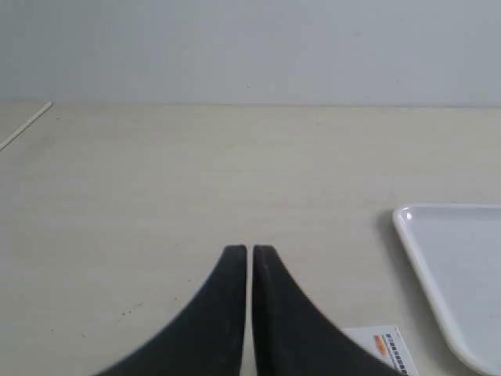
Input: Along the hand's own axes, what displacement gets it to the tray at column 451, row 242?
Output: 19.6 cm right, 12.8 cm down, 23.1 cm forward
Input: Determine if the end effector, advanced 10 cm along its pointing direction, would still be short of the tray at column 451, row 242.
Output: yes
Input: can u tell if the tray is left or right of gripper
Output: right
